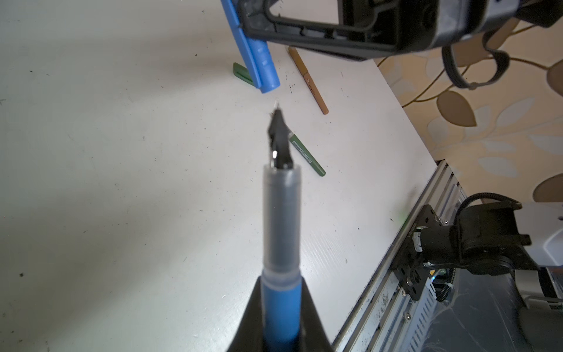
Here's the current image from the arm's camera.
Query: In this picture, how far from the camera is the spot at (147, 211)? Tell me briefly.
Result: Roughly 7.9 inches.
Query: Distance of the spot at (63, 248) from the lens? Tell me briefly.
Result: Roughly 6.5 inches.
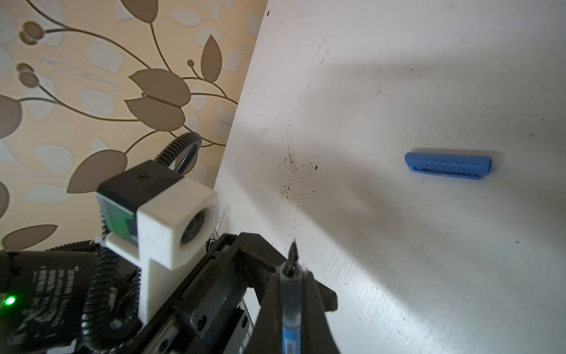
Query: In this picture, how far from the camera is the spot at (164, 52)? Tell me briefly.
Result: Roughly 20.0 inches.
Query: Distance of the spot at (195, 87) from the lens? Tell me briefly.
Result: Roughly 22.6 inches.
